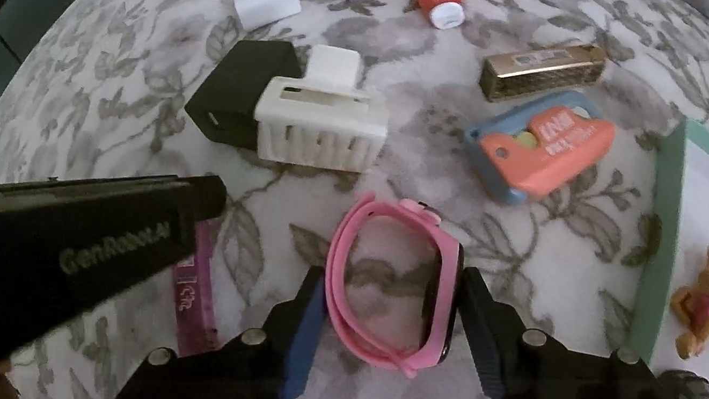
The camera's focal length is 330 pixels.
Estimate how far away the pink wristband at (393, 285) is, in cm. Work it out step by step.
Real size ≈ 4.6 cm
Edge pixels: (325, 272), (454, 297)
Size in the image = √((454 − 325)² + (297 − 272)²) = 131 px
Distance = focal length × real size / size in the image = 330 × 4.6 / 131 = 11.6 cm
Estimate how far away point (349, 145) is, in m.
0.130
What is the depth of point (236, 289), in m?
0.128
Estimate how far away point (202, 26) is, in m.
0.204
